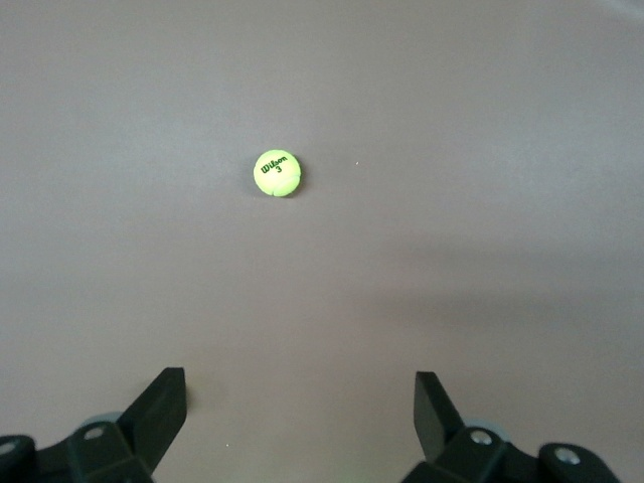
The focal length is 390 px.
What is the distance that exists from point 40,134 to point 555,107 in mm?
808

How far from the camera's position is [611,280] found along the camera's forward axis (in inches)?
24.71

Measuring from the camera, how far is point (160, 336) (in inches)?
25.80

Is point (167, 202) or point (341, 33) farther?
point (167, 202)

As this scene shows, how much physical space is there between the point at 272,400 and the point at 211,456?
15.3cm

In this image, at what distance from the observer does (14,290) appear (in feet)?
2.131

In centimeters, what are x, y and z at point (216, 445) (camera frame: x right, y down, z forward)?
(-19.0, 35.0, 68.0)

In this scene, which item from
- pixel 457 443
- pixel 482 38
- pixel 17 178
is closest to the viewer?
pixel 457 443

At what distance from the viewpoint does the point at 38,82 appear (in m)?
0.604

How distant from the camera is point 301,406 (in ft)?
2.186

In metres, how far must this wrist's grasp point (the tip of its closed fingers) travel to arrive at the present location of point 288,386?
0.531

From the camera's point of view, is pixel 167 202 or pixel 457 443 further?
pixel 167 202

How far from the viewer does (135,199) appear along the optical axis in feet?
2.054

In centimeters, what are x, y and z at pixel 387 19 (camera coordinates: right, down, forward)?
(9.4, -34.0, 58.2)

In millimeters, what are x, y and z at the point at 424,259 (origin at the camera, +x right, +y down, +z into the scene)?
(160, 21, 630)

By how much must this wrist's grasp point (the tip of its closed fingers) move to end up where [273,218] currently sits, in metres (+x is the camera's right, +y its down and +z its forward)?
(-0.073, -0.105, 0.462)

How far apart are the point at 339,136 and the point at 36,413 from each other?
70.6cm

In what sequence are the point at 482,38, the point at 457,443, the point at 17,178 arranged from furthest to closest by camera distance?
1. the point at 17,178
2. the point at 482,38
3. the point at 457,443

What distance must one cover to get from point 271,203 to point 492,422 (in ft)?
1.727

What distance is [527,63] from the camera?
0.586 meters

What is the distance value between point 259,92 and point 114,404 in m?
0.582

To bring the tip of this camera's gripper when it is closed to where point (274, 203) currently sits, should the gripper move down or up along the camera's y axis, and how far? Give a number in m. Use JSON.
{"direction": "up", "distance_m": 0.129}

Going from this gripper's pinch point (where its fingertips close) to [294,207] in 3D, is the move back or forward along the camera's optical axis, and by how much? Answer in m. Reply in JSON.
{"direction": "forward", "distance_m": 0.459}

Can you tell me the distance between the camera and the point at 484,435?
11.3 centimetres

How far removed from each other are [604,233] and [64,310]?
895 millimetres

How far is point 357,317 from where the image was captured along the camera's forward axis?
644 mm

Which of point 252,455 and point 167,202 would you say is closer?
point 167,202
